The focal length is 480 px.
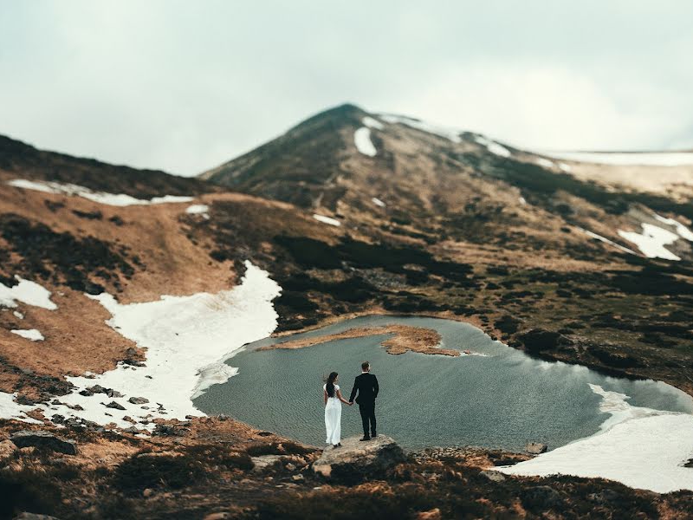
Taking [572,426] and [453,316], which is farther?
[453,316]

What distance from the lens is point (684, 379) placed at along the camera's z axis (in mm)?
35110

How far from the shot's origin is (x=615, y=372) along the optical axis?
38.4m

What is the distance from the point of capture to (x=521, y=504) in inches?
643

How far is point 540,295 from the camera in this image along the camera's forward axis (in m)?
70.1

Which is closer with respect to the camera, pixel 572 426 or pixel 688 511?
pixel 688 511

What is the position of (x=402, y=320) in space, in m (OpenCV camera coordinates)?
(7.34, 7.91, 62.53)

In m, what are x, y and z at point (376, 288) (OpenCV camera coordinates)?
(4.91, 4.62, 77.95)

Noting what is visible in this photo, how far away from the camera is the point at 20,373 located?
33192 millimetres

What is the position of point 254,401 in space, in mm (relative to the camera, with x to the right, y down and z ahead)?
(-6771, 10448, 35522)

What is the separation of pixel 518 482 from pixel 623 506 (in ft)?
11.9

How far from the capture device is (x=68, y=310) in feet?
166

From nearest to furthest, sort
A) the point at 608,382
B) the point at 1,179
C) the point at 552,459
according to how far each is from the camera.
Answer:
the point at 552,459, the point at 608,382, the point at 1,179

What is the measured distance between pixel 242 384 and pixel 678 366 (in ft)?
116

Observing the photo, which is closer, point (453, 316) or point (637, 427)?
point (637, 427)

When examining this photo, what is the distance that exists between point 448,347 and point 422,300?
2221 centimetres

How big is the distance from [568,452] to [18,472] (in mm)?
23812

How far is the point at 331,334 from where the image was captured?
56.7 m

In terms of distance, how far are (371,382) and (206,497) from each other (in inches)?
286

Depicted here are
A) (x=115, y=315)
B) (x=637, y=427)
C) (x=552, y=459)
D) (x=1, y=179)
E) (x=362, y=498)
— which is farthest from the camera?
(x=1, y=179)

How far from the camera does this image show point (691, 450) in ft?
76.8

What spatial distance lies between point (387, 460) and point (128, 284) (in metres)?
51.6

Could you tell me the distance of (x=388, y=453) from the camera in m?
18.6
